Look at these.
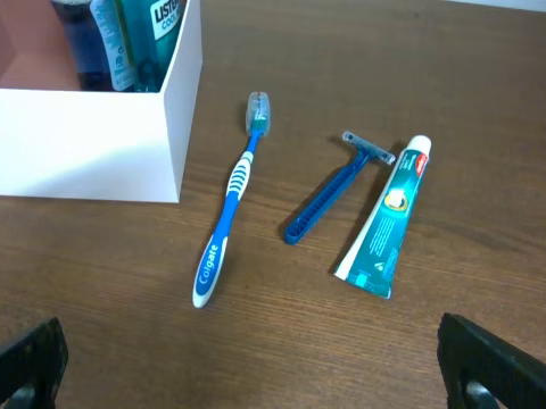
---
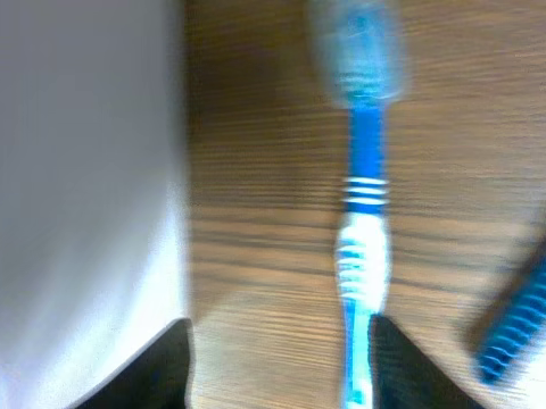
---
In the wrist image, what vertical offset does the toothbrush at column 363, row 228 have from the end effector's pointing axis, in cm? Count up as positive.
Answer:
0.3
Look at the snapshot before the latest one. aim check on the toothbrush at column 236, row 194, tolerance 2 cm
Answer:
No.
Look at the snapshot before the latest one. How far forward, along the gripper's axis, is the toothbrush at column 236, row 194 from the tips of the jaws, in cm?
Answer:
16.9
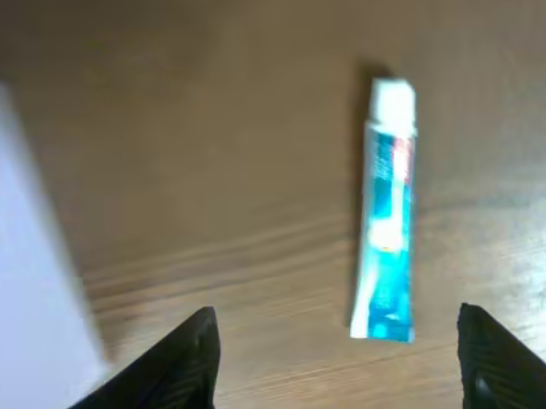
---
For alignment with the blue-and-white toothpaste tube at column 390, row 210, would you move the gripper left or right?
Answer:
right
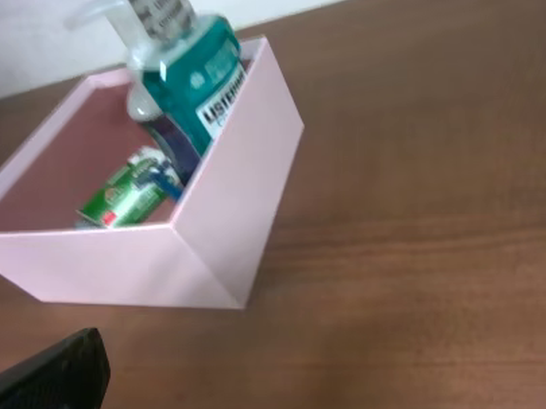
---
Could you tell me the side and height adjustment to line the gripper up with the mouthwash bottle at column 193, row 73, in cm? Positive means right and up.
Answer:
-8.1, 2.4
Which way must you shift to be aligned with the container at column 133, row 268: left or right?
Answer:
left
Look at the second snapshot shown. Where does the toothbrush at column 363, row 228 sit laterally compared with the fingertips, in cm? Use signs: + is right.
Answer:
3.5
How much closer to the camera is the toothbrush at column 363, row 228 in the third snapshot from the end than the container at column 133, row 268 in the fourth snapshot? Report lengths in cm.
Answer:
13.5
